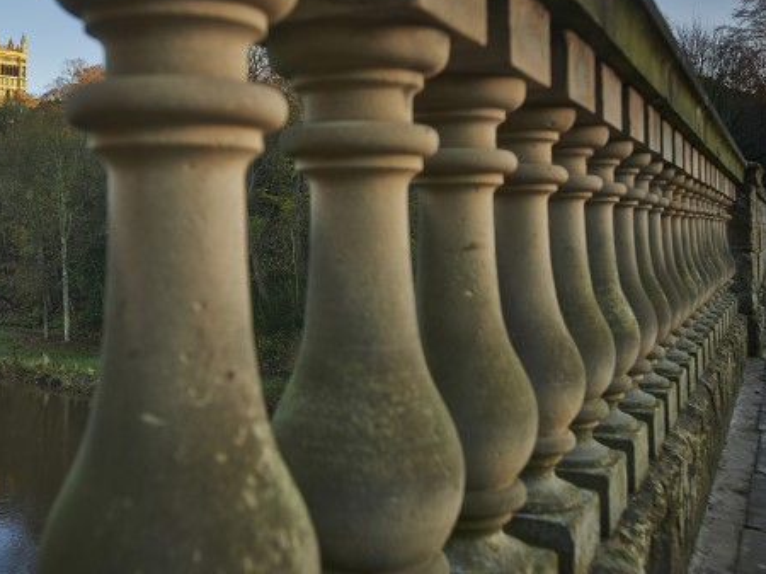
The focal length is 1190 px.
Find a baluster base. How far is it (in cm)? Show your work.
Pixel: (601, 484)
Endpoints: (588, 460), (618, 522)
Span in pixels = √((618 - 588)² + (522 - 460)²) = 69 px
Real span ≈ 10.6 cm
Depth = focal length · real span / span in pixels = 1190 · 10.6 / 69 = 182.8 cm
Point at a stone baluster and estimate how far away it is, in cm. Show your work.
Pixel: (581, 295)
Endpoints: (574, 46), (605, 533)
Span in pixels = √((605 - 574)² + (533 - 46)²) = 488 px
Real span ≈ 76.6 cm
Depth = focal length · real span / span in pixels = 1190 · 76.6 / 488 = 186.8 cm
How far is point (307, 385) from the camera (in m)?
1.625
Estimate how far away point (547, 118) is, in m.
1.815
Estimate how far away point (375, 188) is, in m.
1.623
